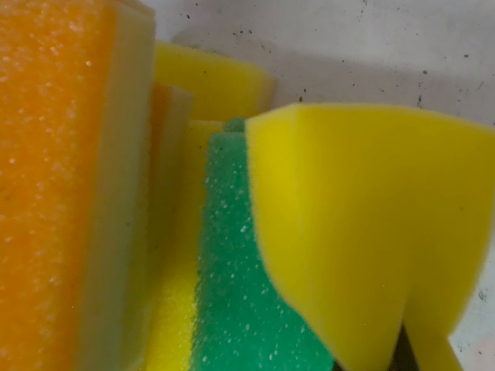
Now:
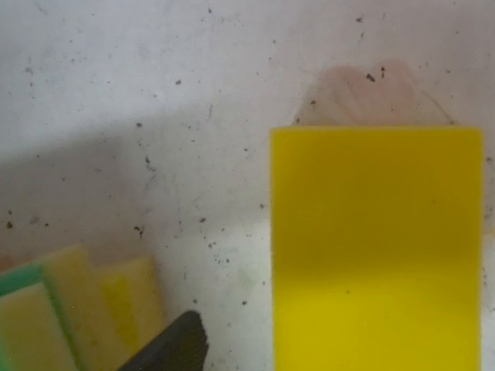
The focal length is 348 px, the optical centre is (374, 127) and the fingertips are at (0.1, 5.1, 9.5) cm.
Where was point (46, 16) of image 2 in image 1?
out of view
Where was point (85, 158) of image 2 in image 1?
[376, 77]
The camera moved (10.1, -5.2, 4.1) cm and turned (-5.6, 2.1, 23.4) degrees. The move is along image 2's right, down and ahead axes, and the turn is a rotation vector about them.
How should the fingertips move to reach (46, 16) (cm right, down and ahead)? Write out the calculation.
Match in image 1: out of view, so can't triangulate
Depth ≈ 14.1 cm
Right of the camera ≈ -13.3 cm
Down from the camera ≈ -4.3 cm
Offset = (right, down, depth) - fingertips = (-13.3, -4.3, 14.1) - (0.1, 5.1, 9.5) = (-13.4, -9.4, 4.6) cm
Would the fingertips close on that exact spot? no
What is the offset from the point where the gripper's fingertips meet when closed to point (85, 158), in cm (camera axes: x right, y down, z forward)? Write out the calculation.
Match in image 1: (376, 77)
Lens distortion: small
Without the rotation = (376, 77) rotated by (5.6, -2.1, -23.4) degrees = (336, 49)
Shift in x = 336 - 85 = 251 px
Pixels from centre = 336 - 374 = -38 px
Depth = (focal length * move right - pixels from centre * move ahead) / shift = (348 * 10.1 - (-38) * 4.1) / 251 = (3514.8 - (-155.8)) / 251 = 3670.6 / 251 = 14.6 cm
Right of the camera = (x - centre x) * depth / focal length = (85 - 374) * 14.6 / 348 = -12.1 cm
Down from the camera = (y - centre y) * depth / focal length = (158 - 127) * 14.6 / 348 = 1.3 cm
Offset = (right, down, depth) - fingertips = (-12.1, 1.3, 14.6) - (0.1, 5.1, 9.5) = (-12.2, -3.8, 5.1) cm
Would the fingertips close on that exact spot? no
